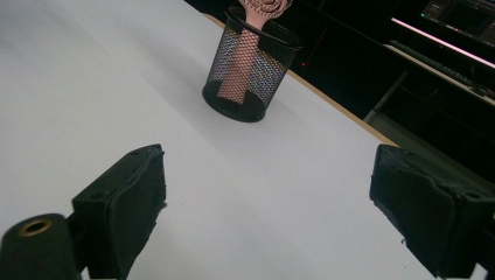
The width of the cup is 0.076 m.
Along its longest axis, the cup measures 0.119 m.
